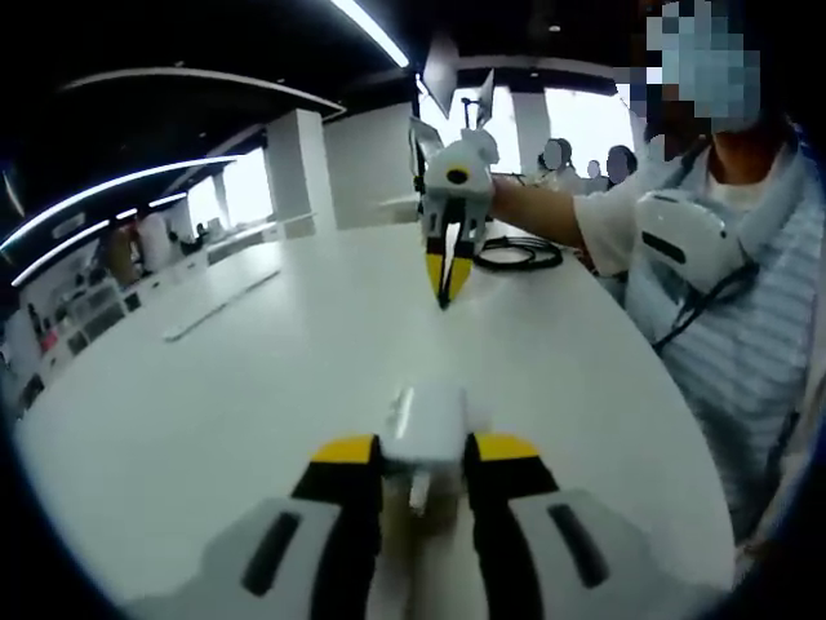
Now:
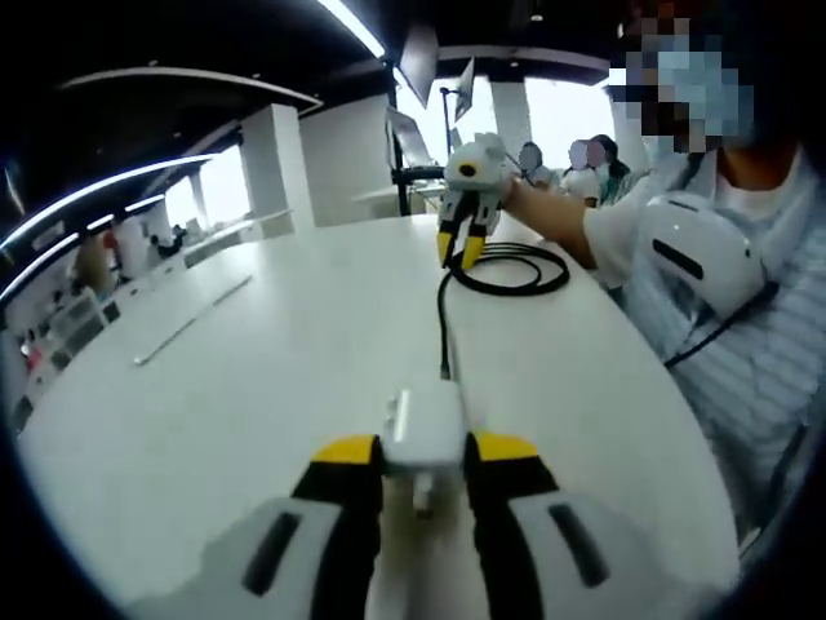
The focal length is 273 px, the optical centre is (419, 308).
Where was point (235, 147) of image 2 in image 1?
[259, 150]
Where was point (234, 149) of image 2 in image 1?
[258, 151]
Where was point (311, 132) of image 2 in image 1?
[335, 138]
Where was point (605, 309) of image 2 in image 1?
[606, 306]
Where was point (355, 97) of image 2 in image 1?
[379, 105]
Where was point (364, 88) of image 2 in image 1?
[388, 96]
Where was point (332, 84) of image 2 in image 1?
[356, 92]
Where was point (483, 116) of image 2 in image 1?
[504, 127]
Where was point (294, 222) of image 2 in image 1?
[317, 225]
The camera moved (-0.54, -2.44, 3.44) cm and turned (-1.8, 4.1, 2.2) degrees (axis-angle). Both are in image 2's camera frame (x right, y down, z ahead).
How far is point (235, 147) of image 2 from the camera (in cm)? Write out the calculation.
Match in image 1: (259, 150)
Lens distortion: too large to triangulate
Depth ~ 395.9 cm
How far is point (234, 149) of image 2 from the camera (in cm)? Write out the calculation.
Match in image 1: (258, 151)
Lens distortion: too large to triangulate
Depth ~ 398.1 cm
